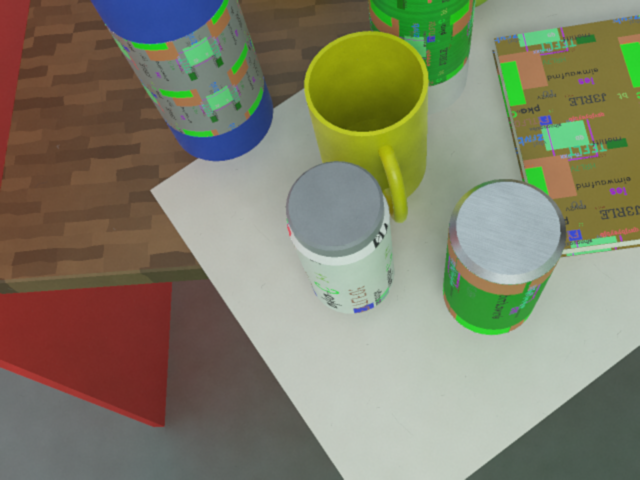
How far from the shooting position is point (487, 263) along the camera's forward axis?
1.310 feet

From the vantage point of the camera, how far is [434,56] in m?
0.51

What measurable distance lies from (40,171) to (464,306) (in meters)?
0.38

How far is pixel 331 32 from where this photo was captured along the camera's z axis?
0.62m

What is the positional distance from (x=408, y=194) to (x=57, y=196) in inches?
11.55

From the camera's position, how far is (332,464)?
1211mm

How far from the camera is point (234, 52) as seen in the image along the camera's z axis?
49.1cm

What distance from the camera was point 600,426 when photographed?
117.9 cm

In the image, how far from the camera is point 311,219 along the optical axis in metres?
0.42

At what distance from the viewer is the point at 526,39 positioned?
1.889ft

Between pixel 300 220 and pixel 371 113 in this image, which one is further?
pixel 371 113

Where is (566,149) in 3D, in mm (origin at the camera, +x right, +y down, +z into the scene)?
(186, -68, 535)

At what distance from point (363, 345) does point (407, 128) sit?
16.0 centimetres

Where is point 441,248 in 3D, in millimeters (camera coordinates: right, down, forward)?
(92, 6, 535)

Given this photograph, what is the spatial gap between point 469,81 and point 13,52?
56.4 cm

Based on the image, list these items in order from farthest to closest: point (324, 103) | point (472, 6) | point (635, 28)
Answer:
point (635, 28) → point (324, 103) → point (472, 6)

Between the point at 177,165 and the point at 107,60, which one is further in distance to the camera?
the point at 107,60
